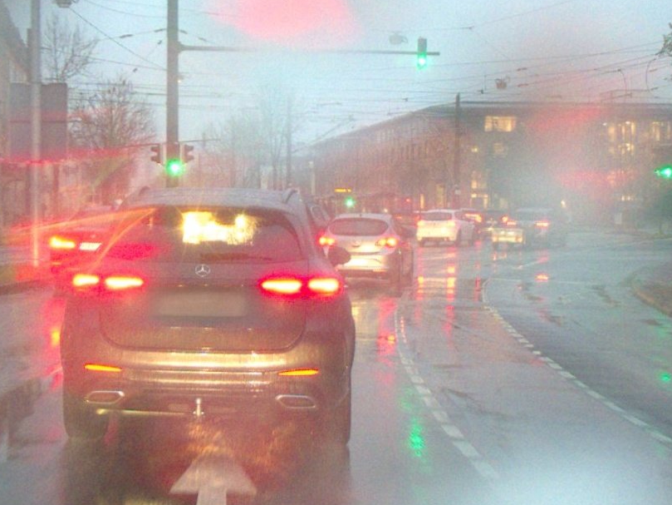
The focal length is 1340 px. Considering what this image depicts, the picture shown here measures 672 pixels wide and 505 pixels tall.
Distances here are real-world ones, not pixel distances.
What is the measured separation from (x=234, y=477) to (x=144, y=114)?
204 cm

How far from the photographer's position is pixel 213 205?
7.68m

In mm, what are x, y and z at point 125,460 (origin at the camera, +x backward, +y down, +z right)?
(-7576, 1124, -1198)

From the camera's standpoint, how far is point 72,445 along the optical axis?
756 cm

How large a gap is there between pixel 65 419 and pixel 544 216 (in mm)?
46932

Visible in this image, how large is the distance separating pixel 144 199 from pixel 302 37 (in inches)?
49.7

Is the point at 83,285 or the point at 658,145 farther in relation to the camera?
the point at 658,145

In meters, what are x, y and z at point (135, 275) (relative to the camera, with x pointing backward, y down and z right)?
(-7.62, 0.13, -1.15)

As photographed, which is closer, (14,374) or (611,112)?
(14,374)

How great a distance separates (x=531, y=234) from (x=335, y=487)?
43183 mm

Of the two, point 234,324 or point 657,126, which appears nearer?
point 234,324

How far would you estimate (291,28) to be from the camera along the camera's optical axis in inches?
305

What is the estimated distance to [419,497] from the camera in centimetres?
757

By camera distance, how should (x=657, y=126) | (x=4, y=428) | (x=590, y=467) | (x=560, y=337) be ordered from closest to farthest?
(x=4, y=428) < (x=590, y=467) < (x=560, y=337) < (x=657, y=126)

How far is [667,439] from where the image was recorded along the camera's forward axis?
31.0ft

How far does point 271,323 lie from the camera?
769cm

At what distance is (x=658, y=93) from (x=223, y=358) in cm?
3061

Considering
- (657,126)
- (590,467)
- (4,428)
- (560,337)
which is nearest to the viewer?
(4,428)

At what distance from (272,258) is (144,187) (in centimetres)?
84

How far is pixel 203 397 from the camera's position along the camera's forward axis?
7653 millimetres

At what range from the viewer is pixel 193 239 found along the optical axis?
769cm

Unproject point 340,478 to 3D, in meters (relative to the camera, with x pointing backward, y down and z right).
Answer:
(-7.62, 1.21, 0.02)

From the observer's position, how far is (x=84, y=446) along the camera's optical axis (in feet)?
25.0
